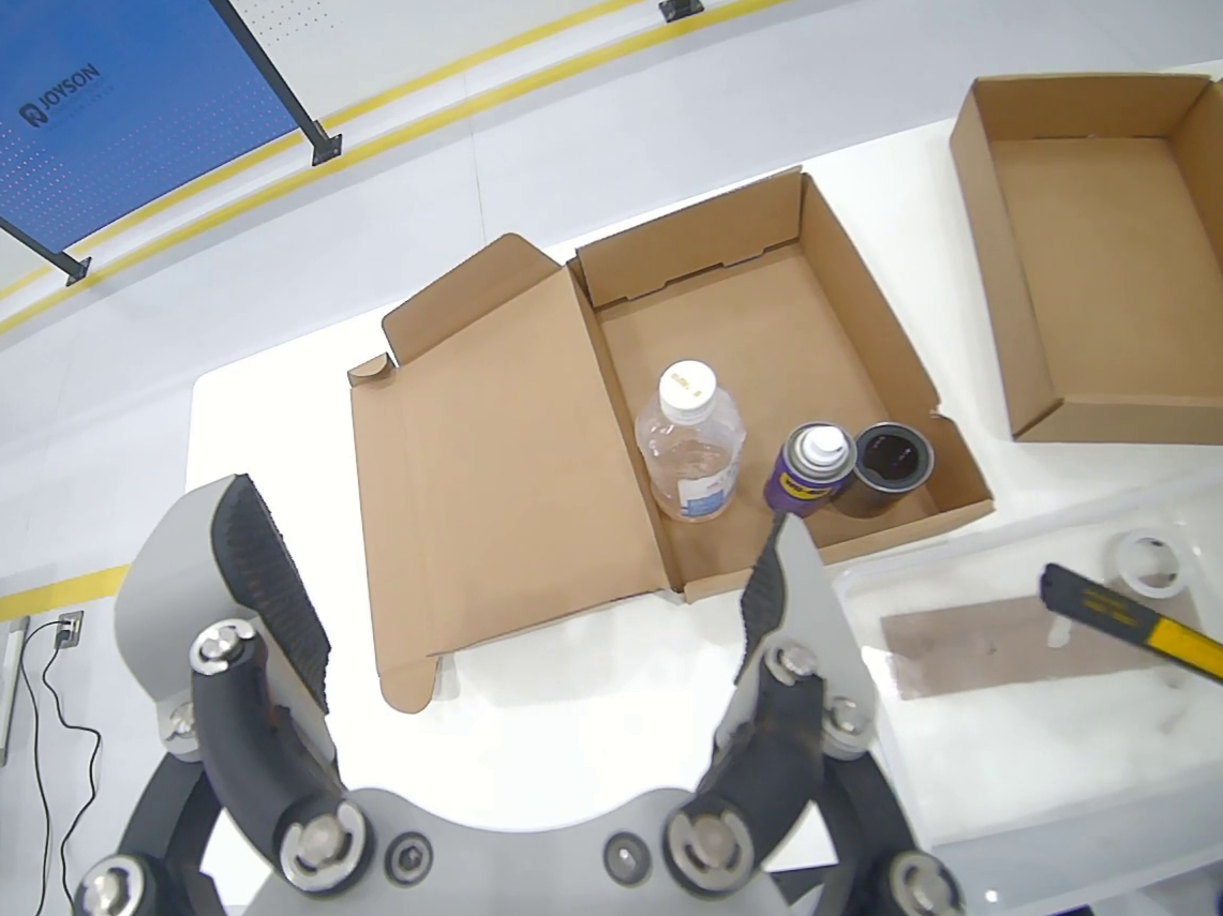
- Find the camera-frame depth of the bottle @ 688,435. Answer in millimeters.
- ~297 mm.
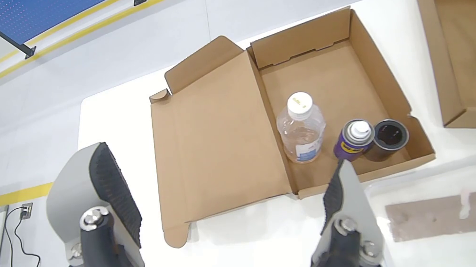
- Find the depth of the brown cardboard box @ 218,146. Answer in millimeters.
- ~448 mm.
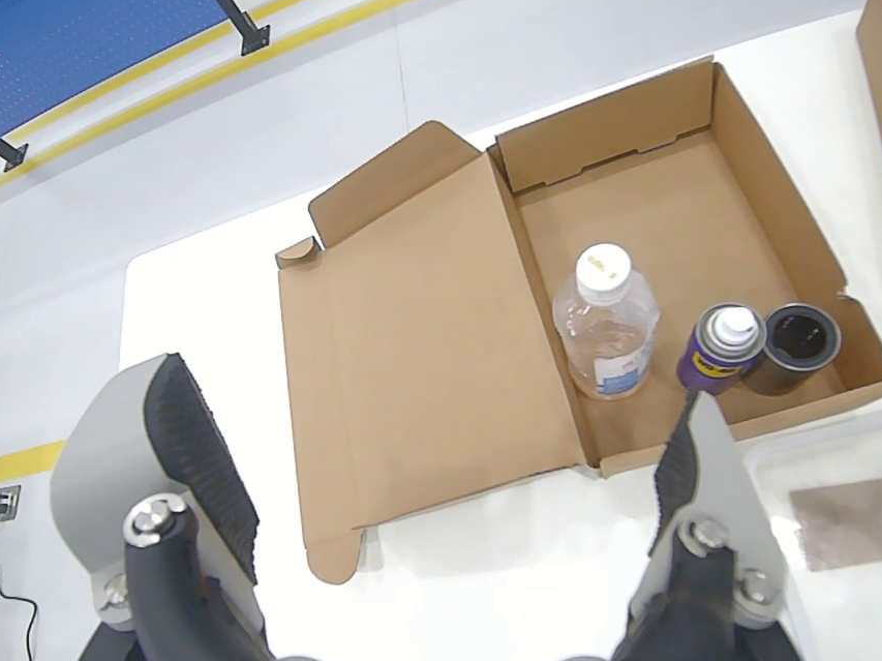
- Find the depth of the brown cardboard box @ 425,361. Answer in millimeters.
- ~449 mm.
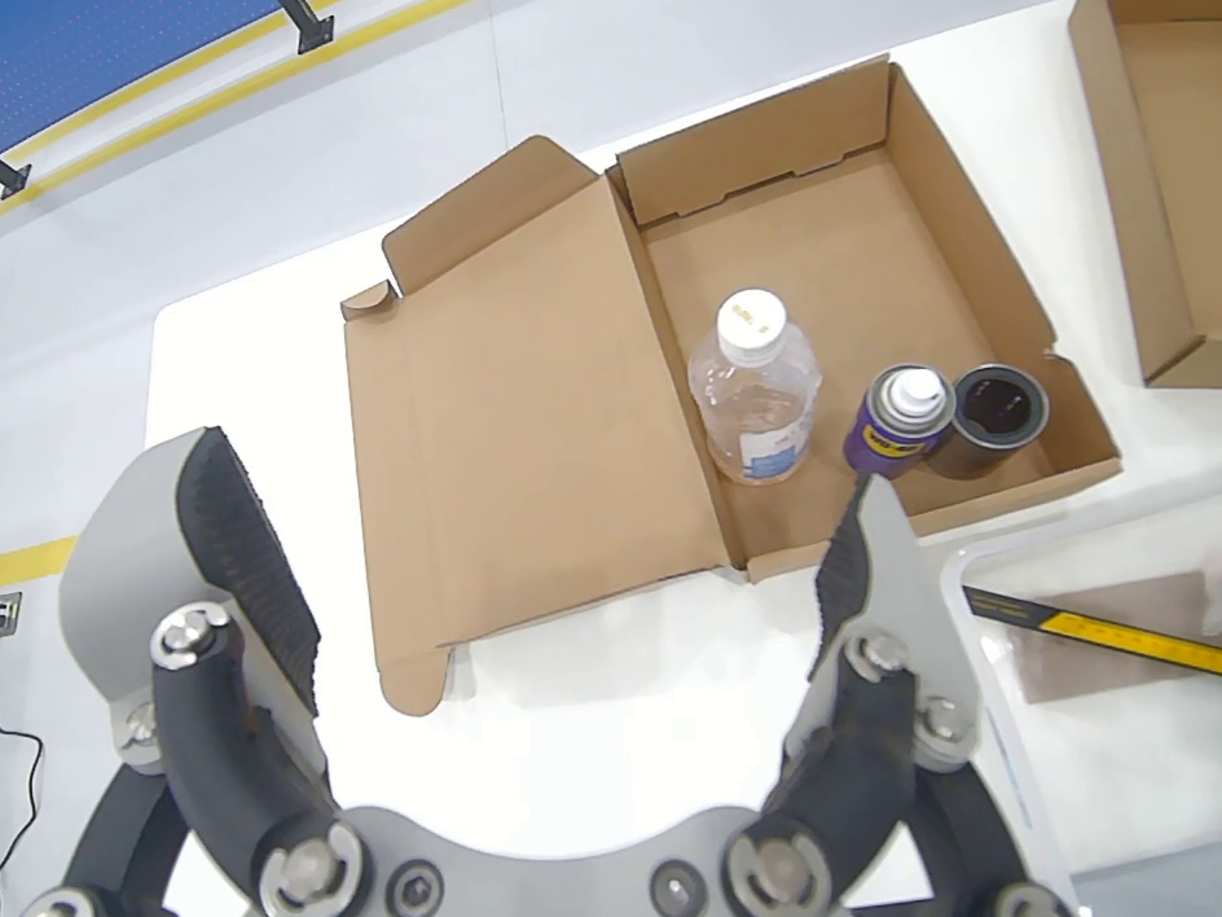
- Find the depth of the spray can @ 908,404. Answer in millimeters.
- ~319 mm.
